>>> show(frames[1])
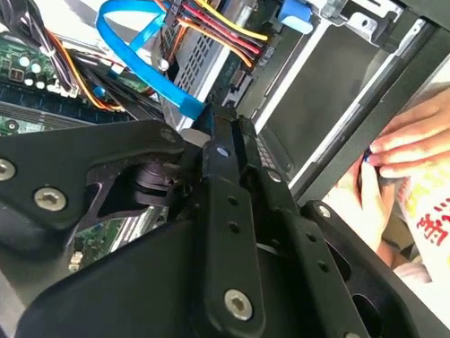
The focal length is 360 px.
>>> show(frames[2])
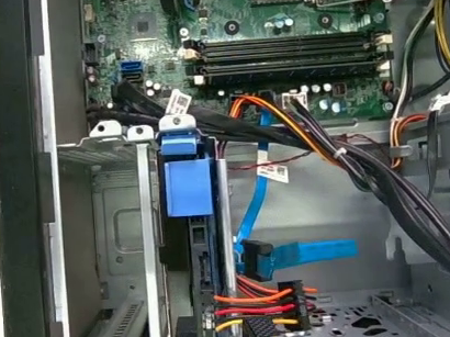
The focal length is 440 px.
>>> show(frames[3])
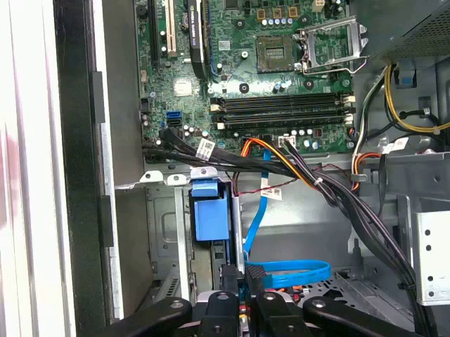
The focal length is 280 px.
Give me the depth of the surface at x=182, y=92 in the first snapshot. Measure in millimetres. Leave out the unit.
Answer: 151
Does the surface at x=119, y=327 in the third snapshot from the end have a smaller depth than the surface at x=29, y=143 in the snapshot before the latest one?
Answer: yes
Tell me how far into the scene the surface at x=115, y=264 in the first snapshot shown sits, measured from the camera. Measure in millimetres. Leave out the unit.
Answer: 68
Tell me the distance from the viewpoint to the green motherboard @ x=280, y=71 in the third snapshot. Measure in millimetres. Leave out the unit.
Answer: 319
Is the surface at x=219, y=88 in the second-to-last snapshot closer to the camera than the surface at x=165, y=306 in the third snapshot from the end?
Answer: no
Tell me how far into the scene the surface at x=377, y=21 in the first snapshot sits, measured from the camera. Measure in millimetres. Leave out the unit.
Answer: 181
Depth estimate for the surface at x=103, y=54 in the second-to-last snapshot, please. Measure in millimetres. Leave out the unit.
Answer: 343
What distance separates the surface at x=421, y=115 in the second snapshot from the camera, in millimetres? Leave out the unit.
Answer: 322
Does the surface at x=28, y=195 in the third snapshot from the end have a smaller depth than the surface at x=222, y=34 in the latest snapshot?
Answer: yes
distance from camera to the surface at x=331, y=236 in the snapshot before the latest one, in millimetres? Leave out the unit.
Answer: 366
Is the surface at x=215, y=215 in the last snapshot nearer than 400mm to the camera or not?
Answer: yes
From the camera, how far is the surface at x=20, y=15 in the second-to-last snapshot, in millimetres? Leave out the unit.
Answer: 186
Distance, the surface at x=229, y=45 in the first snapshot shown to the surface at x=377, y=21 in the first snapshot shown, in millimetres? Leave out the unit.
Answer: 77
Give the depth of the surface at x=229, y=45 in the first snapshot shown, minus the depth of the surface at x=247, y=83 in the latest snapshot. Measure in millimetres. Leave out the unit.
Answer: -150
